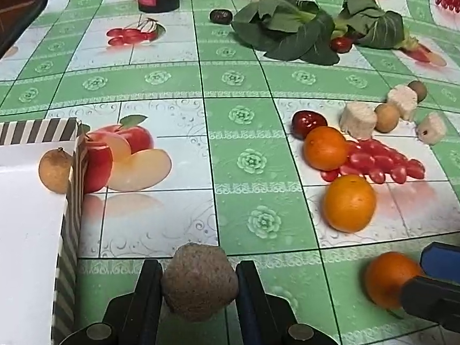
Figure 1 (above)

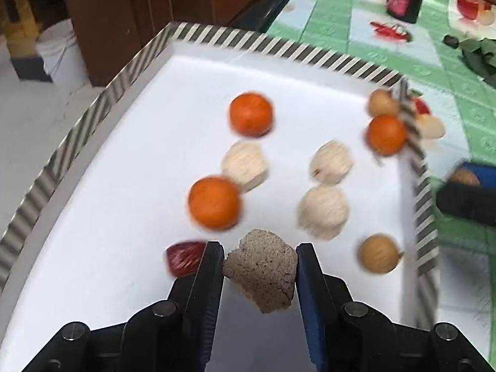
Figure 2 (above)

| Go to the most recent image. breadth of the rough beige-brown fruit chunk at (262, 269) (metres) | 0.030 |
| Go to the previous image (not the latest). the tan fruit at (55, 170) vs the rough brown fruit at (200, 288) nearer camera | rough brown fruit |
